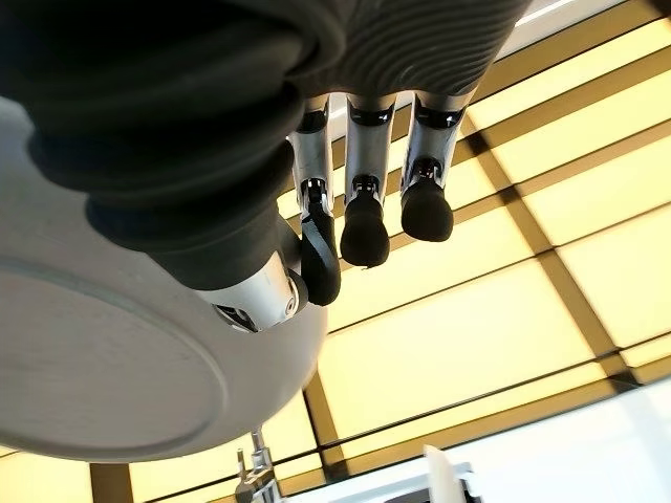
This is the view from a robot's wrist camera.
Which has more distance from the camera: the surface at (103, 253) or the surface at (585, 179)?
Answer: surface at (585, 179)
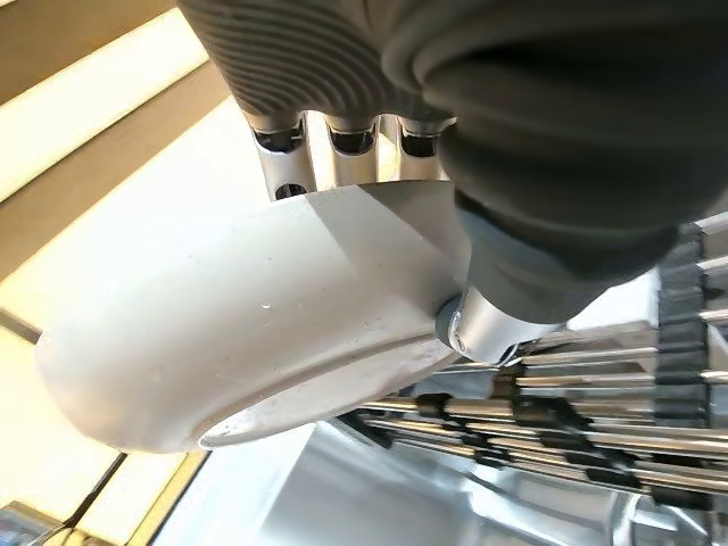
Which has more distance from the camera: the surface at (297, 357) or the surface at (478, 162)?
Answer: surface at (297, 357)
